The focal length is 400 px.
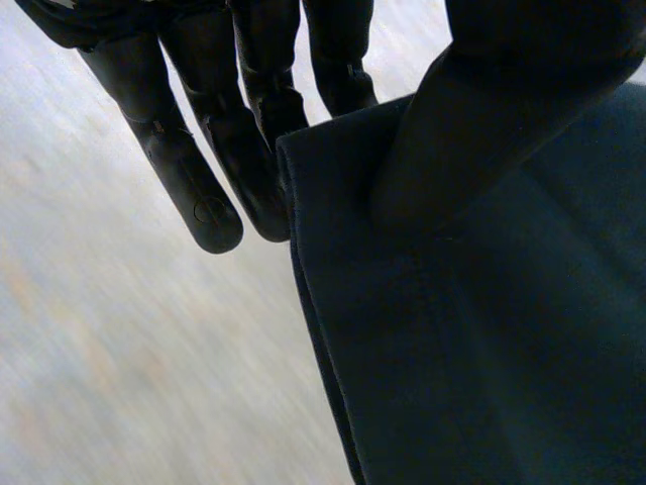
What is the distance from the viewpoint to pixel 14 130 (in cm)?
57.2

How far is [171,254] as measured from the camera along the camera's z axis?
56.2 centimetres

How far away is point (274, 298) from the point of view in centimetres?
57.2

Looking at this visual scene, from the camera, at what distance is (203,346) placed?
1.752 ft

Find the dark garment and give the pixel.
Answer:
(485, 354)

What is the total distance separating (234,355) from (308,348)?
0.10 metres

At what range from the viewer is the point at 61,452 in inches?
18.33

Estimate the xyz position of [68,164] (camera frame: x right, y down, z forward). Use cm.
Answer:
(-37.2, -11.9, 57.2)

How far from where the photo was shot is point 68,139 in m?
0.58

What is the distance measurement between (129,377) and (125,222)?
0.698 feet

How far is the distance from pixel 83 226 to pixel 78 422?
10.05 inches

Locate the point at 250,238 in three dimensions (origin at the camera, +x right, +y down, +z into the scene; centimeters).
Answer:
(-10.8, -1.0, 58.8)

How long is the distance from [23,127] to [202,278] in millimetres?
347

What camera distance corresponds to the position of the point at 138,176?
0.59 m

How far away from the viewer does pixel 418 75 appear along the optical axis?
76.2cm
